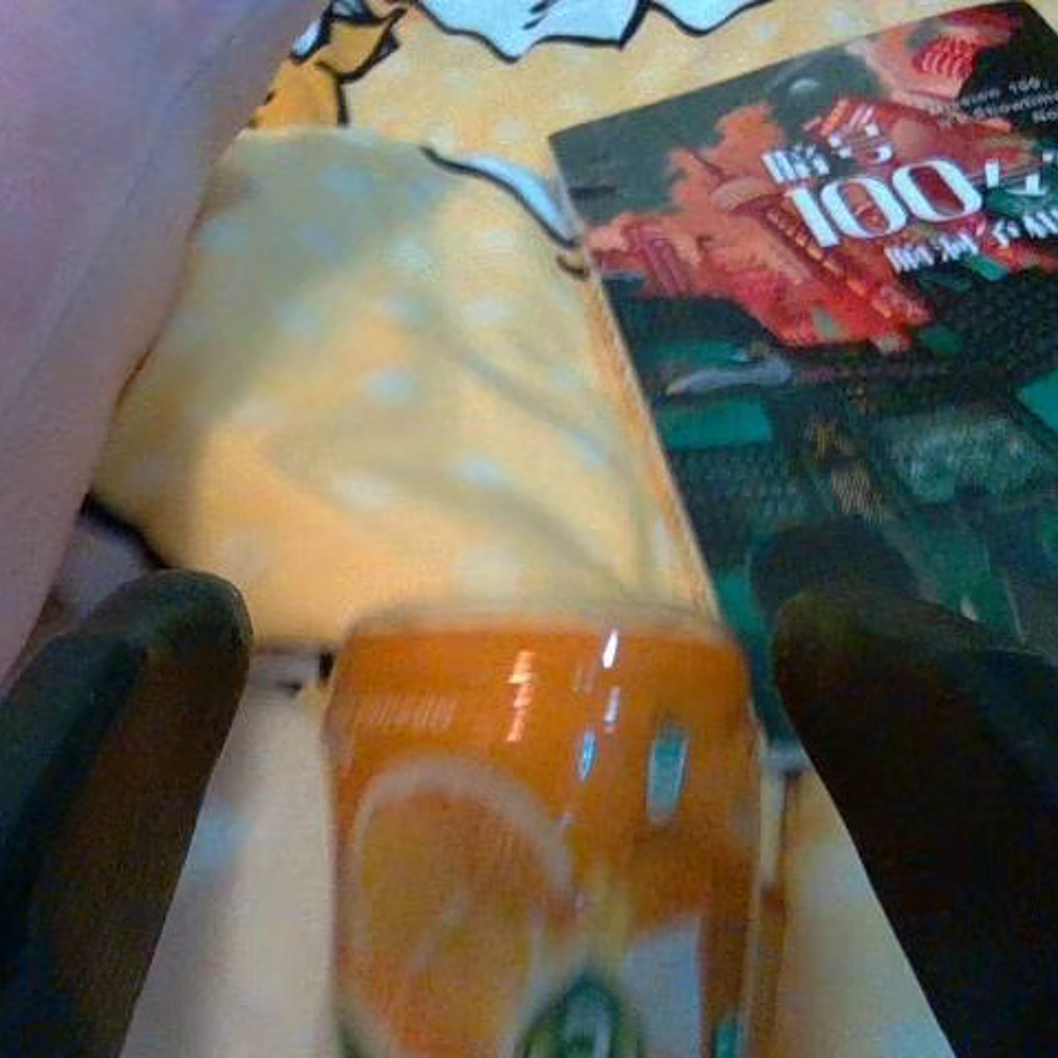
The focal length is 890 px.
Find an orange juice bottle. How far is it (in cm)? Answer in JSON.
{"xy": [545, 836], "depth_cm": 9.6}
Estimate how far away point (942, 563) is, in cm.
16.8
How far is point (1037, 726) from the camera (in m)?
0.066
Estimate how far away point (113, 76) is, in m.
0.137
